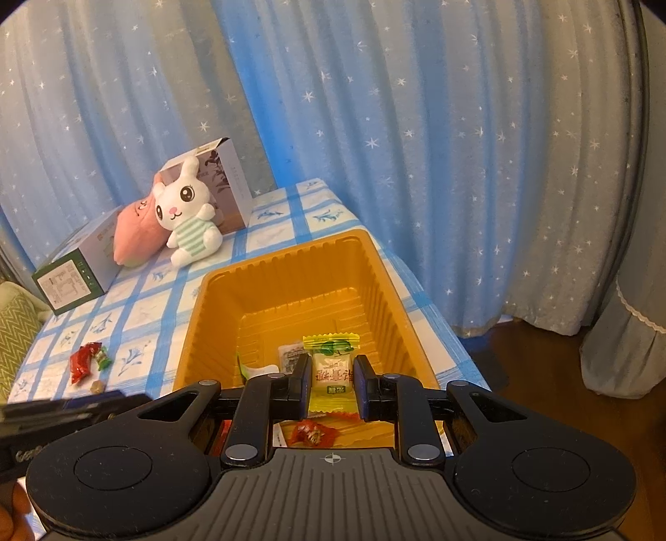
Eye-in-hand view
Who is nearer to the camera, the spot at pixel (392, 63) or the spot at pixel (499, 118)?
The spot at pixel (392, 63).
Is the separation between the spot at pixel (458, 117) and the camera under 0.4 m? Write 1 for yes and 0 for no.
0
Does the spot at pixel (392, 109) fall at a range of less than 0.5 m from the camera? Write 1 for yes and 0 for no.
0
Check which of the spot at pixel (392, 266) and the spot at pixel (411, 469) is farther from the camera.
The spot at pixel (392, 266).
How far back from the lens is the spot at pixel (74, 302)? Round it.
0.56 m.
